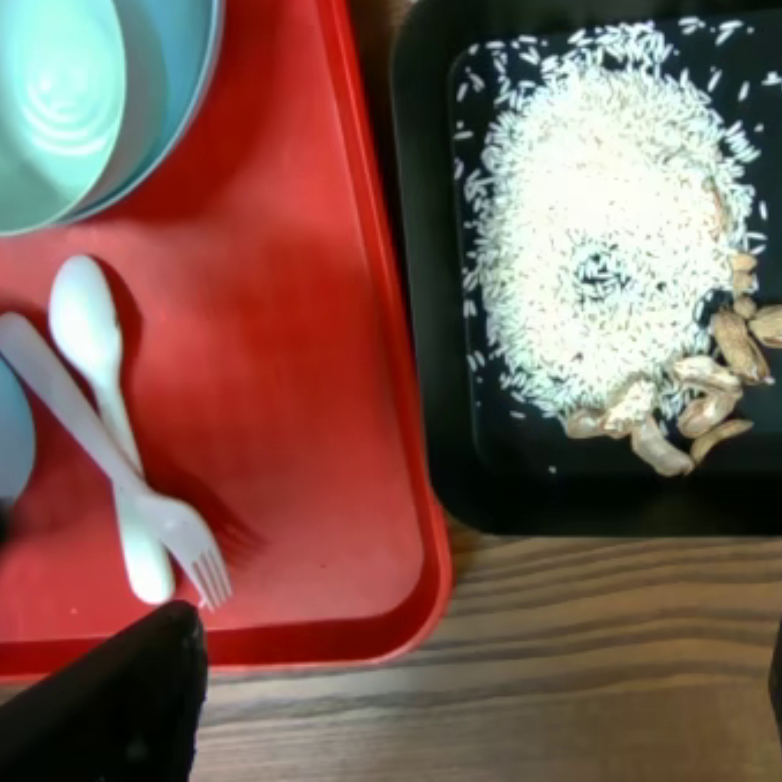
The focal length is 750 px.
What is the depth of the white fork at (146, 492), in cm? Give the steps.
Real size ≈ 15.6 cm
Opposite edges: (4, 317), (230, 594)
Apparent size = √((230 − 4)² + (594 − 317)²) = 357 px
Depth = focal length × real size / apparent size = 750 × 15.6 / 357 = 32.8 cm
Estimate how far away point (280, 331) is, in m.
0.309
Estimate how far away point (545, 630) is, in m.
0.320
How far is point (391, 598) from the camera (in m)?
0.327
